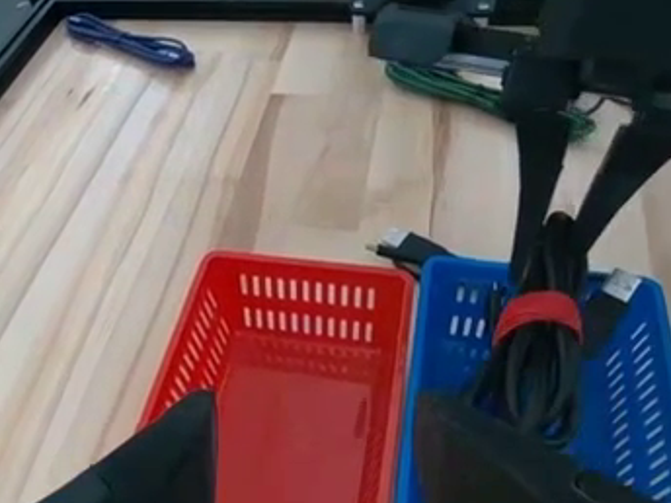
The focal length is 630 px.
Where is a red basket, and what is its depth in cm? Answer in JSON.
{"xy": [289, 338], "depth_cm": 37.4}
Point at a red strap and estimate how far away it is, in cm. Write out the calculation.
Position in the image: (541, 307)
Endpoints: (501, 319), (580, 315)
Span in pixels = √((580 − 501)² + (319 − 315)²) = 79 px
Actual span ≈ 2.7 cm
Depth = focal length × actual span / span in pixels = 630 × 2.7 / 79 = 21.5 cm
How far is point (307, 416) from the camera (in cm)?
34.3
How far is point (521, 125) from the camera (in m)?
0.239
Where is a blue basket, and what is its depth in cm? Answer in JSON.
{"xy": [632, 443], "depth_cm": 29.3}
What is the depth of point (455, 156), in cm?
46.1
